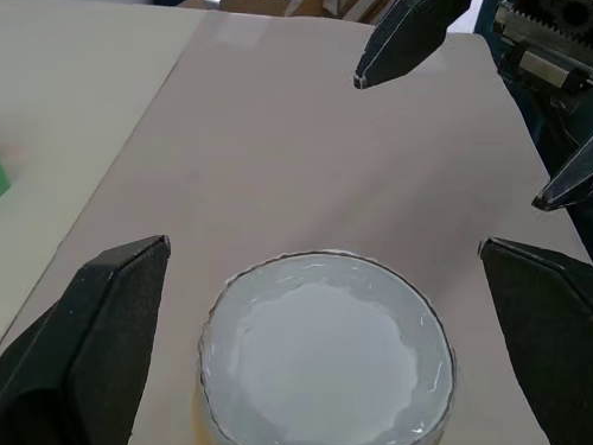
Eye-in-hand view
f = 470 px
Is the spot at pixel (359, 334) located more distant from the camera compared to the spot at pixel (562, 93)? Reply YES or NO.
NO
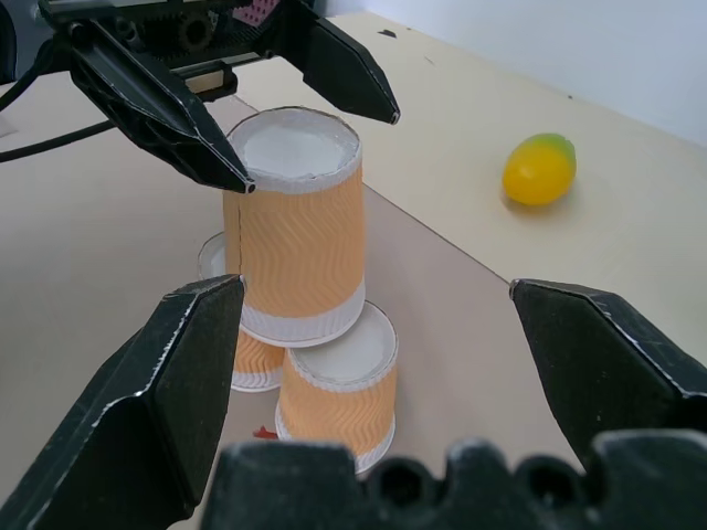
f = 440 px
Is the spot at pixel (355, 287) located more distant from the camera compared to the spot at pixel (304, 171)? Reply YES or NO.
YES
